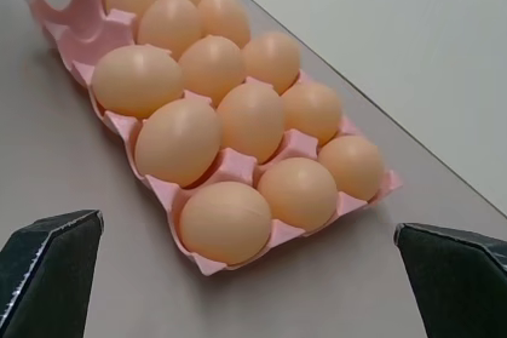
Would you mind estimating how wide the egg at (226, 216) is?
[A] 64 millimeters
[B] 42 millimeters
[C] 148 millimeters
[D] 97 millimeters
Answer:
B
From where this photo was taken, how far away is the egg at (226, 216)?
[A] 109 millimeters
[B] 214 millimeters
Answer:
B
